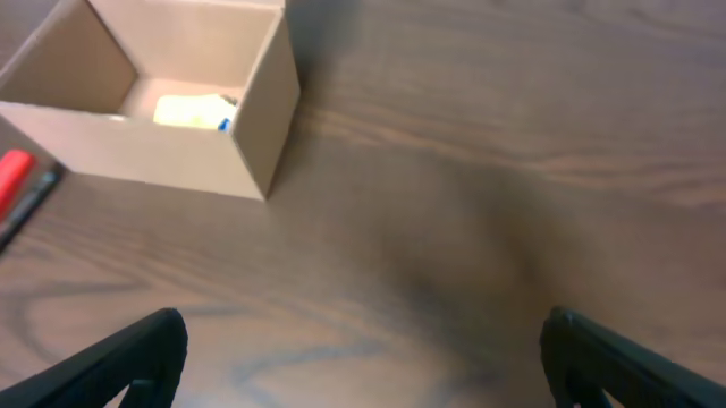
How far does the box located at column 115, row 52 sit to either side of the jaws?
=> 24.8 centimeters to the left or so.
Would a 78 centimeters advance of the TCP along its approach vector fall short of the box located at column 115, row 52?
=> No
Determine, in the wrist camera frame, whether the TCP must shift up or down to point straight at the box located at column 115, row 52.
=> Direction: up.
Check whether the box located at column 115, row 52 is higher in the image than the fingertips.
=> Yes.
